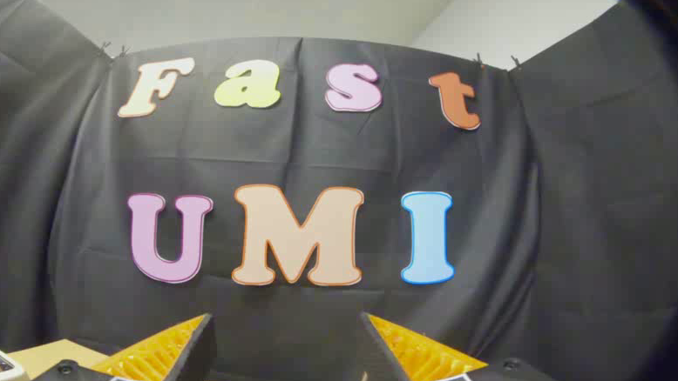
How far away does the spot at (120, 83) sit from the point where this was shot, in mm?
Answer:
Around 827 mm.
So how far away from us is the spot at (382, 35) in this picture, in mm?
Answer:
Around 1948 mm.
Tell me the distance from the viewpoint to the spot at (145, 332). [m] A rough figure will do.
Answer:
About 0.59 m from the camera.
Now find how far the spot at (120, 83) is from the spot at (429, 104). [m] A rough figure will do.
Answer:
Close to 1.18 m.
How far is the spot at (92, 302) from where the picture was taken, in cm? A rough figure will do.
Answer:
About 58 cm from the camera.
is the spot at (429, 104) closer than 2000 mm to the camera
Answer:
yes
